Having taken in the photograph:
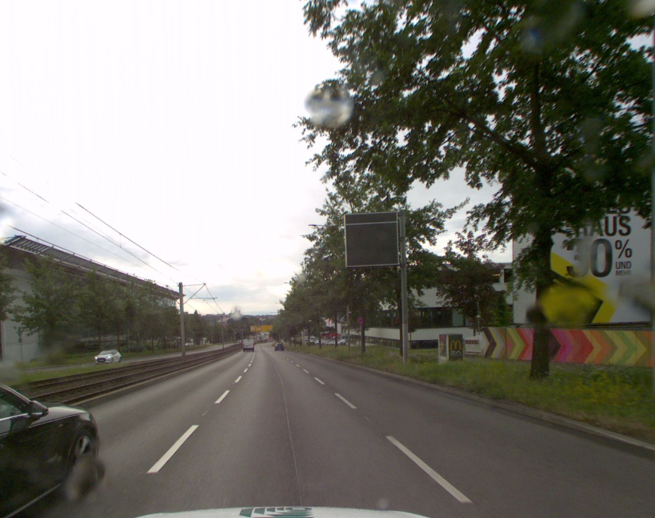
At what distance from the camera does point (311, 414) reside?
8.81 meters

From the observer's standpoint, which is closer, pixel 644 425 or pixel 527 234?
pixel 644 425

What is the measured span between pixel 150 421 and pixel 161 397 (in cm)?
373

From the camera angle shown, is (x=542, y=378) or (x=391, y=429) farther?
(x=542, y=378)

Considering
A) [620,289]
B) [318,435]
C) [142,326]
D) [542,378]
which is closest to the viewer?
[318,435]

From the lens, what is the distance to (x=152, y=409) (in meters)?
9.33

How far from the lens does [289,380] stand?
666 inches

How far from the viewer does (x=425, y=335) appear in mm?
56452

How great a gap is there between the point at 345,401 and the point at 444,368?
6427 mm

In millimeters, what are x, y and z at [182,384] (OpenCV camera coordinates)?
(-5150, 4329, 14686)

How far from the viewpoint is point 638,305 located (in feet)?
72.2

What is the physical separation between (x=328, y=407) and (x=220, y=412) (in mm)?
2464

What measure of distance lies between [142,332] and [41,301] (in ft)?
102

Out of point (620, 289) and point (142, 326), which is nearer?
point (620, 289)

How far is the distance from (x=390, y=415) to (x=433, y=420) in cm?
87

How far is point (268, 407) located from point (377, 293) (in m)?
24.1

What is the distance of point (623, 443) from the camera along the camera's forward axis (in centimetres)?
657

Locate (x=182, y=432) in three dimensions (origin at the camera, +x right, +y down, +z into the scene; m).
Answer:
(-2.44, 2.84, 6.83)

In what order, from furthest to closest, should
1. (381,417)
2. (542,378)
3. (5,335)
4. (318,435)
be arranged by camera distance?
1. (5,335)
2. (542,378)
3. (381,417)
4. (318,435)

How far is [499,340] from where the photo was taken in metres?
24.4

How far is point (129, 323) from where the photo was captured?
66.8 m

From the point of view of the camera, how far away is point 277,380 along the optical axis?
666 inches

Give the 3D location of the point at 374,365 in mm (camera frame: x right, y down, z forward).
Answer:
(2377, 5499, 23171)
